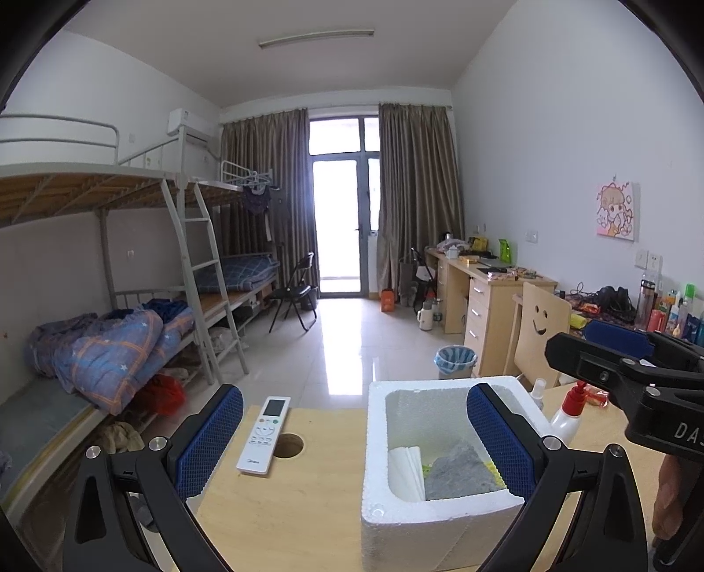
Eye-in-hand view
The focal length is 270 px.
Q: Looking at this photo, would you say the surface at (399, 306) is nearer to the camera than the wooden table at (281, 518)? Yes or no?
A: no
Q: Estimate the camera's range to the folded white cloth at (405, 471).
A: 23.9 cm
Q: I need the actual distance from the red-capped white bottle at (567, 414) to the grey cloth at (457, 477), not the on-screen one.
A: 14.1 cm
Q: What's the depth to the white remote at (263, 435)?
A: 38.3 cm
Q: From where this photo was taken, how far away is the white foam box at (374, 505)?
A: 14.2 cm
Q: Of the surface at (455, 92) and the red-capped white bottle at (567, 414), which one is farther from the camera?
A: the surface at (455, 92)
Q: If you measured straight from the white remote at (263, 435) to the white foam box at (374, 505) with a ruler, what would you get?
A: 29.7 cm
